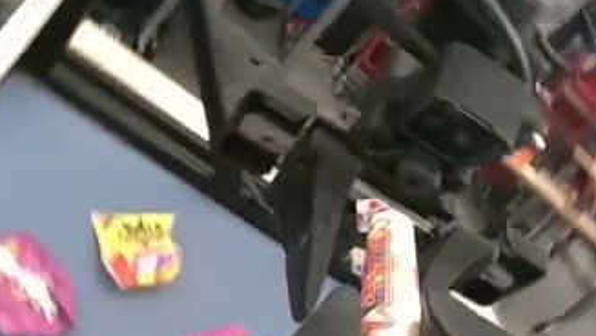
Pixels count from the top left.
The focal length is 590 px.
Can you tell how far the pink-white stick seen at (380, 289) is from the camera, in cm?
The camera is 11.5 centimetres from the pink-white stick seen at (380, 289).
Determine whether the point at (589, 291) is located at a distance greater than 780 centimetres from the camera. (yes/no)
No.
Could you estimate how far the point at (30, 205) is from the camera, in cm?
I'd say 44.9 centimetres.
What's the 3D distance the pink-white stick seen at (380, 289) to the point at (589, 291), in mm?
Close to 4064 millimetres.
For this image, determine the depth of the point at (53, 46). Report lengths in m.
Depth: 0.554 metres.
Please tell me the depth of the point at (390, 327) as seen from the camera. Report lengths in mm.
102 millimetres from the camera.
